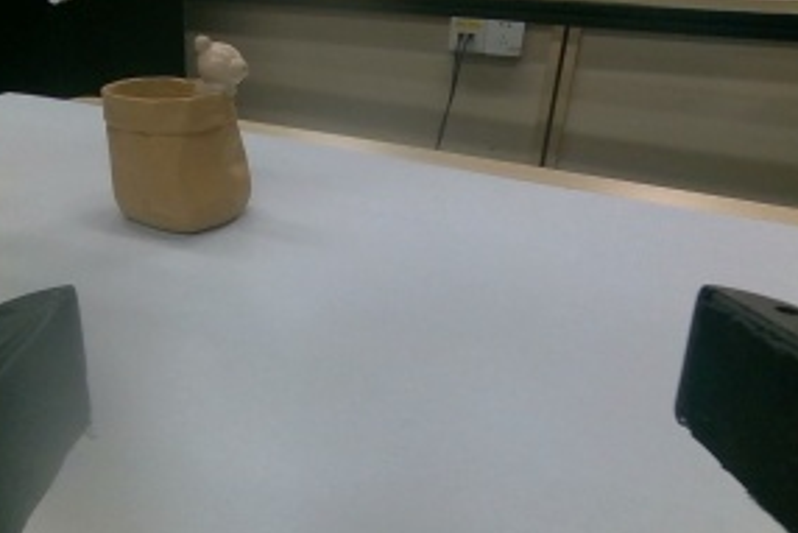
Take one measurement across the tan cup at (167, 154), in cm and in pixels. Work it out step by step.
Real size ≈ 7.4 cm
Edge pixels: (112, 161), (240, 145)
Size in the image = √((240 − 112)² + (161 − 145)²) = 129 px
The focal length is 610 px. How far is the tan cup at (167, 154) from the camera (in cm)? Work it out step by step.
Distance from the camera = focal length × real size ÷ size in the image = 610 × 7.4 ÷ 129 = 35.0 cm
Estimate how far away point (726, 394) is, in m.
0.081
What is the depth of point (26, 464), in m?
0.071
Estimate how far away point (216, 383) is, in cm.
23.8
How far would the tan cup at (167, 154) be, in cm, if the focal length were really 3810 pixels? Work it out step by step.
Distance from the camera = focal length × real size ÷ size in the image = 3810 × 7.4 ÷ 129 = 218.6 cm
